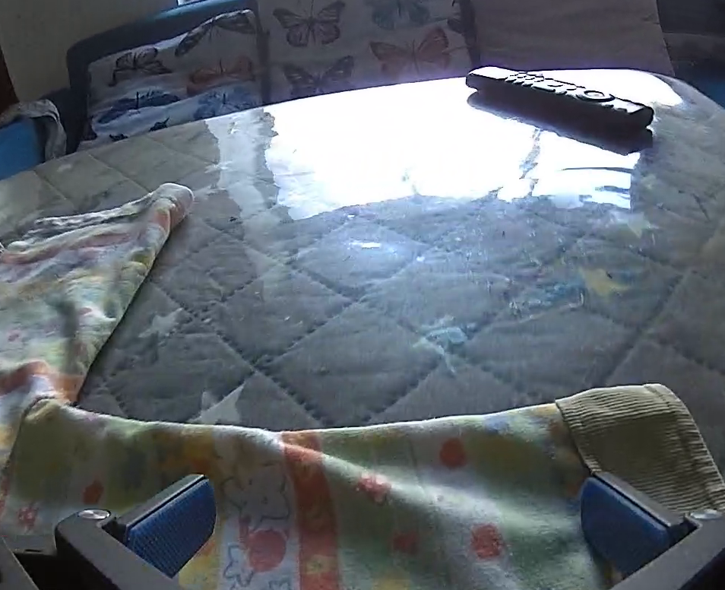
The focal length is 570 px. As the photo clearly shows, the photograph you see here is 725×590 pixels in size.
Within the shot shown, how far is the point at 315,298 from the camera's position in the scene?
10.08 inches

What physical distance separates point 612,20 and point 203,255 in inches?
64.76

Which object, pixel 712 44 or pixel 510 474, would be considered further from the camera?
pixel 712 44

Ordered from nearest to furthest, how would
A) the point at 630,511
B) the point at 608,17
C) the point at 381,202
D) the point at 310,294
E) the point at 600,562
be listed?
the point at 630,511, the point at 600,562, the point at 310,294, the point at 381,202, the point at 608,17

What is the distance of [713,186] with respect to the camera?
290 mm

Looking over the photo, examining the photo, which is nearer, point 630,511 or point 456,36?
point 630,511

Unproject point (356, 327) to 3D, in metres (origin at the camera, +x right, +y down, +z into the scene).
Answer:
(-0.002, 0.013, 0.235)

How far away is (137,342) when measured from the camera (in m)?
0.25

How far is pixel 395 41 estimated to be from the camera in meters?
1.56

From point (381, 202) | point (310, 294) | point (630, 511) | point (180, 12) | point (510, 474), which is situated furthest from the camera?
point (180, 12)

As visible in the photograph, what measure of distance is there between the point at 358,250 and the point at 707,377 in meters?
0.17

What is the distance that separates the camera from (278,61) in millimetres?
1630

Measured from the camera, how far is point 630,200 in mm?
288

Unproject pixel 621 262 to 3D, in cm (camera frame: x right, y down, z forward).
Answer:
(11.9, -1.7, 24.3)

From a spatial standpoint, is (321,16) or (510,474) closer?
(510,474)

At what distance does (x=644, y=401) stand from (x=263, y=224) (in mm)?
233

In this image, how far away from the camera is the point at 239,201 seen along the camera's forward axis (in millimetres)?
357

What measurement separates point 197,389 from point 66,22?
2166 millimetres

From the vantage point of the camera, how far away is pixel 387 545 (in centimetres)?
15.0

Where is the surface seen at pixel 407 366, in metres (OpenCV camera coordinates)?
(0.017, 0.027, 0.210)

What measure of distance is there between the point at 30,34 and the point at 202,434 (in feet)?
7.52

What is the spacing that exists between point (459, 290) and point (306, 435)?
0.10 metres

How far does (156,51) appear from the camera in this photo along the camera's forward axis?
1.64m
